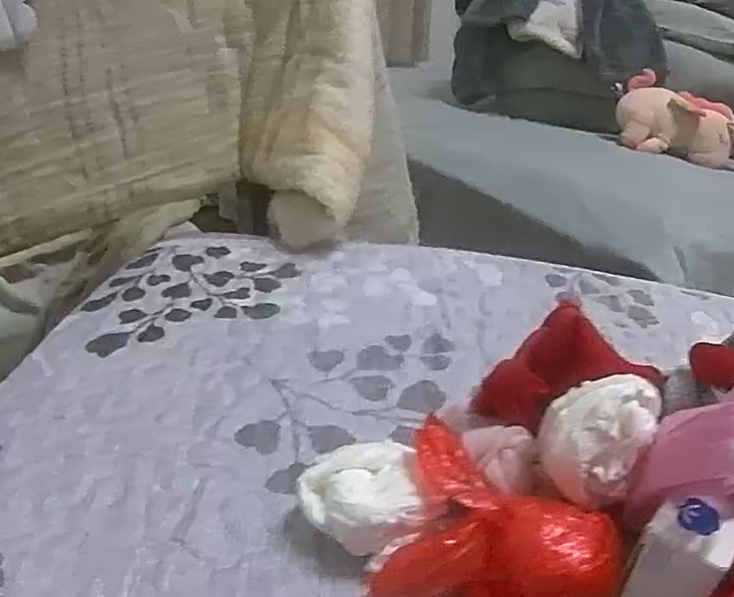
Depth estimate for the spot at pixel (340, 529), please. Measure in cm. Return JSON. Answer: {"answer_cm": 20.8}
Depth estimate for the spot at pixel (435, 586), please. Measure in cm. Return JSON. Answer: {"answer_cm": 19.1}
Depth estimate for the spot at pixel (361, 421), please. Measure in cm. Return JSON. Answer: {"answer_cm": 30.1}
